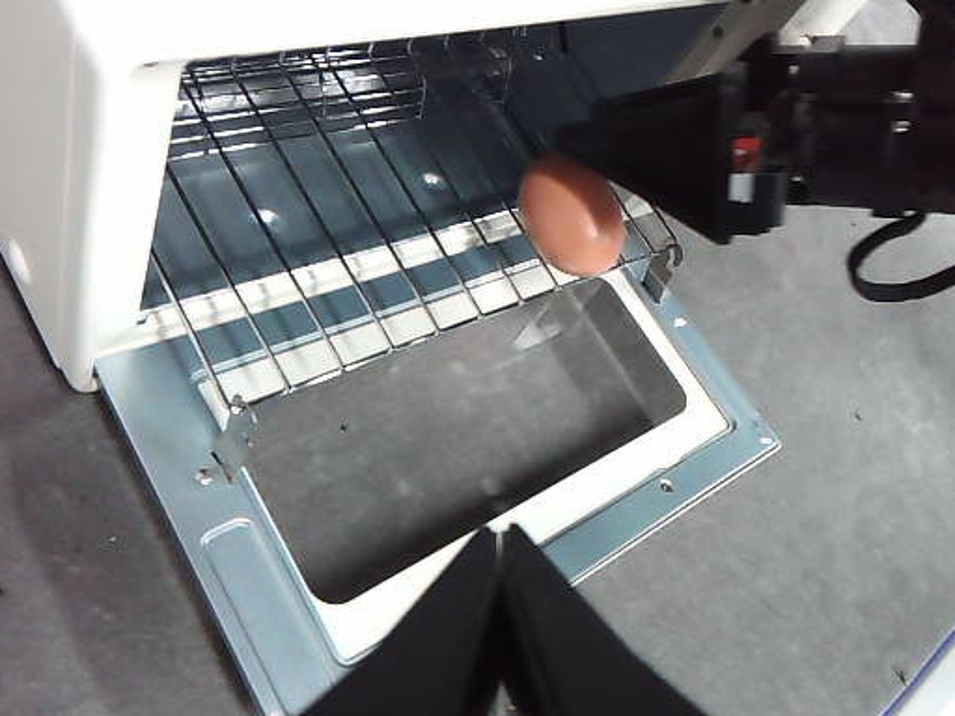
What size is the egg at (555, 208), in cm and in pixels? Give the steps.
Real size ≈ 5.3 cm
Edge pixels: (518, 190), (622, 242)
Apparent size = √((622 − 518)² + (242 − 190)²) = 116 px
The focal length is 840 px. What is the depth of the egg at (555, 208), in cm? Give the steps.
Distance from the camera = focal length × real size / apparent size = 840 × 5.3 / 116 = 38.4 cm
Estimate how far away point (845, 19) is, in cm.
41.5
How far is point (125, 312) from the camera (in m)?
0.295
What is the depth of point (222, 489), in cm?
32.3
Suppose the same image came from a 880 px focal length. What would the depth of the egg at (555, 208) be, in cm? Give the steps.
Distance from the camera = focal length × real size / apparent size = 880 × 5.3 / 116 = 40.2 cm
